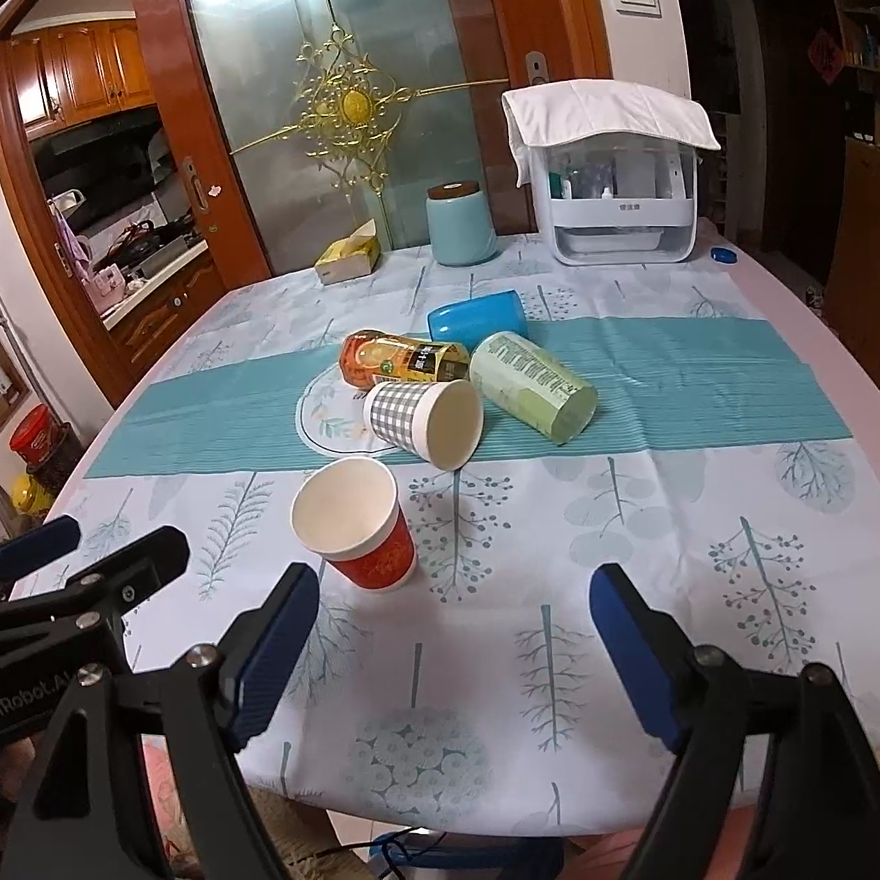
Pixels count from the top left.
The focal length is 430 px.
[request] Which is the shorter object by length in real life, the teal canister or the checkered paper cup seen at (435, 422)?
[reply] checkered paper cup
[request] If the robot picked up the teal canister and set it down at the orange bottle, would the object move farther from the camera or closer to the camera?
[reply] closer
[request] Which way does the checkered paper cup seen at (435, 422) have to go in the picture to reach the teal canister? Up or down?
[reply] up
